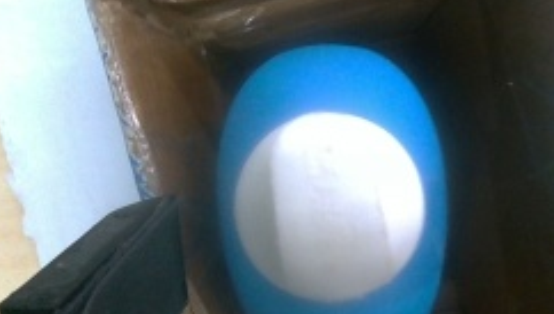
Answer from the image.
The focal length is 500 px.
In the real scene, point x=516, y=147 and point x=504, y=262 are separated by 48 millimetres, point to point.
Along the camera's viewing axis, point x=497, y=273 is 176 millimetres out.
The direct distance between point x=497, y=273 and point x=56, y=250 works out to 238 millimetres.
From where the picture was taken, point x=195, y=53 is about 167 millimetres away.
The extra depth of point x=56, y=250 over point x=156, y=308 is 210 millimetres.
The camera's distance to point x=516, y=147 comes out to 142 millimetres.
The distance between the lens and point x=136, y=140 is 111 millimetres.
